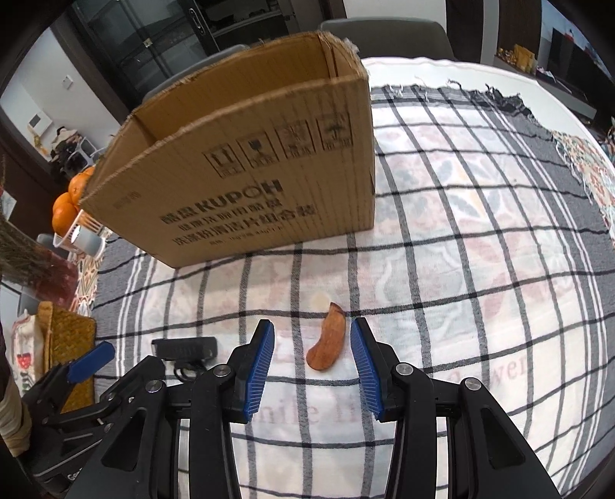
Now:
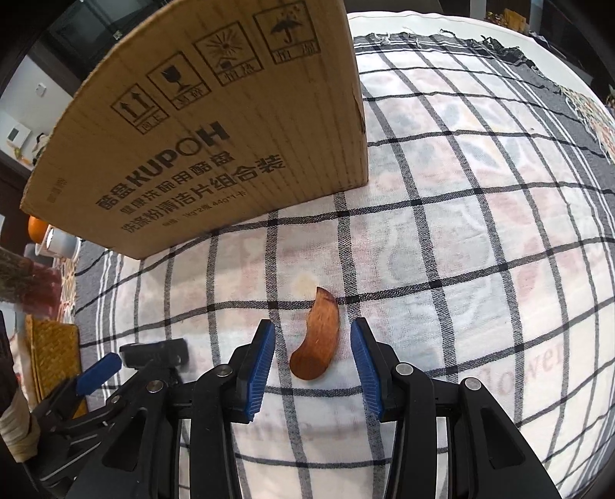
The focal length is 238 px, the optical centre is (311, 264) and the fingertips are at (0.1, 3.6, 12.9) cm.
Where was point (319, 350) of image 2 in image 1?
[329, 349]
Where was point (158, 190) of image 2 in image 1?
[217, 217]
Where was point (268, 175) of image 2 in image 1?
[302, 218]
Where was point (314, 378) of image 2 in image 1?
[324, 370]
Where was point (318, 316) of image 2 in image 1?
[330, 323]
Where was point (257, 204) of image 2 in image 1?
[289, 236]
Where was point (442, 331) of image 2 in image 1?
[421, 340]
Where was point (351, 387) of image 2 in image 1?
[351, 379]
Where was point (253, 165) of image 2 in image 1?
[294, 210]
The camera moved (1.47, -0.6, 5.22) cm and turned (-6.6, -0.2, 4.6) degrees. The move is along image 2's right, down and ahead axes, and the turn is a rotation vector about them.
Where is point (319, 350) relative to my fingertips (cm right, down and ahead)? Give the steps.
Same point in image 1: (329, 349)
Lens distortion: small
Corrected for the turn = (329, 349) rotated by (6.6, 0.2, -4.6) degrees = (335, 318)
Shift in y = 318 − 350 = -32 px
Pixels from centre = 318 − 264 = 54 px
Depth = (focal length × move down − pixels from centre × move ahead) / shift = (238 × (-0.6) − 54 × 5.22) / (-32) = (-142.8 − 281.88) / (-32) = -424.68 / (-32) = 13.3 cm
Right of the camera ≈ 0.5 cm
Down from the camera ≈ 5.0 cm
Offset = (right, down, depth) − fingertips = (0.5, 5.0, 13.3) − (0.1, 3.6, 12.9) = (0.4, 1.4, 0.4) cm
Between the fingers? maybe
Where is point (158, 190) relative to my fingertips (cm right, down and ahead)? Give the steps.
Same point in image 1: (217, 217)
Lens distortion: too large to triangulate
Depth ≈ 11.3 cm
Right of the camera ≈ -9.0 cm
Down from the camera ≈ -4.4 cm
Offset = (right, down, depth) − fingertips = (-9.0, -4.4, 11.3) − (0.1, 3.6, 12.9) = (-9.1, -8.0, -1.6) cm
Between the fingers? no
